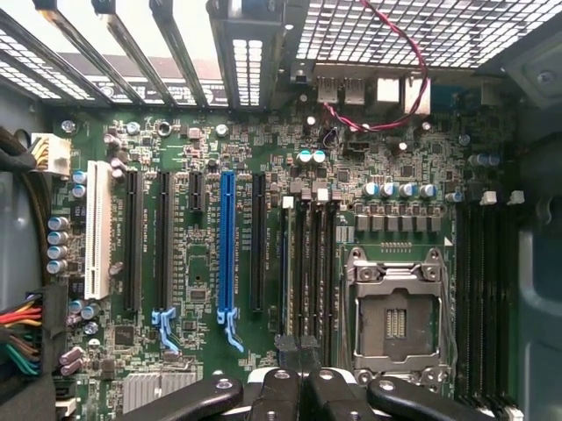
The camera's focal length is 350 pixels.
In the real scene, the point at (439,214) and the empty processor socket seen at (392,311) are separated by 8 centimeters, point to point.
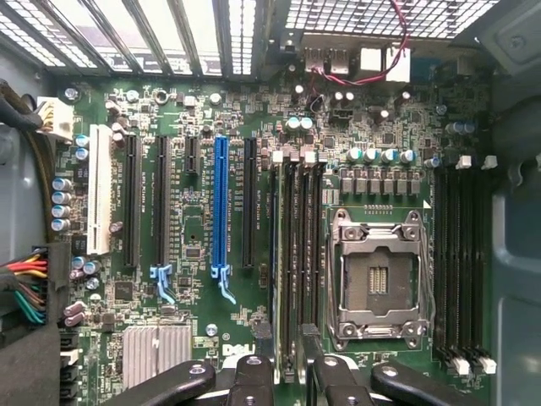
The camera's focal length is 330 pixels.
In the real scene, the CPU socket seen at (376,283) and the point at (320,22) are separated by 18 centimeters, point to point.
